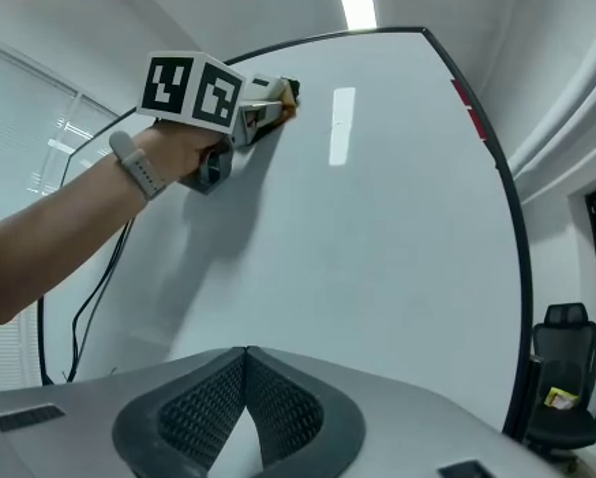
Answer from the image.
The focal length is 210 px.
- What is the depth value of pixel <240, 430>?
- 221 mm.
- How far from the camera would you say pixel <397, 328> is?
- 220 mm.
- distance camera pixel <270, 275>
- 260 mm.
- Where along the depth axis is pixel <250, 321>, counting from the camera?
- 251 mm.
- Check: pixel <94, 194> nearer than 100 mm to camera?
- No.
